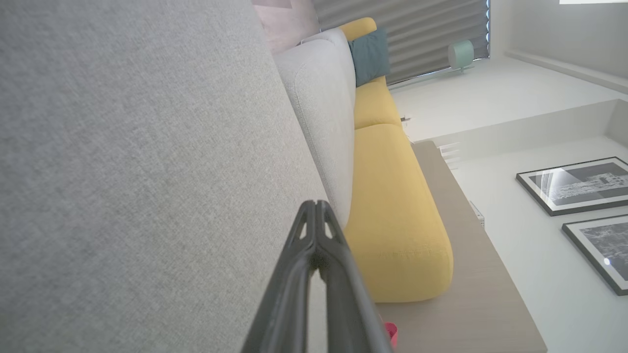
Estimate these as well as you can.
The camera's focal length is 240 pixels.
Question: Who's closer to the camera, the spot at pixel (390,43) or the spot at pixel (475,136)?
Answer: the spot at pixel (475,136)

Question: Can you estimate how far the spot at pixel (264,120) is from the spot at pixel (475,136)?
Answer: about 209.7 centimetres

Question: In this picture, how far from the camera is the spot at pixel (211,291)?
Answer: about 17.1 centimetres

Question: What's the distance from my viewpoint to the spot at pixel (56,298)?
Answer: about 9.7 centimetres

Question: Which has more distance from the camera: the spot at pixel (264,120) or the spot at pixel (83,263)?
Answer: the spot at pixel (264,120)

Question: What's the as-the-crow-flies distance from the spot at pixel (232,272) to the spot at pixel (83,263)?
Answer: about 10.0 centimetres

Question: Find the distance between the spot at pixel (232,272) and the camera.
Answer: about 19.2 centimetres

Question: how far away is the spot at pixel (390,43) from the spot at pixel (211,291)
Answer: about 387.4 centimetres

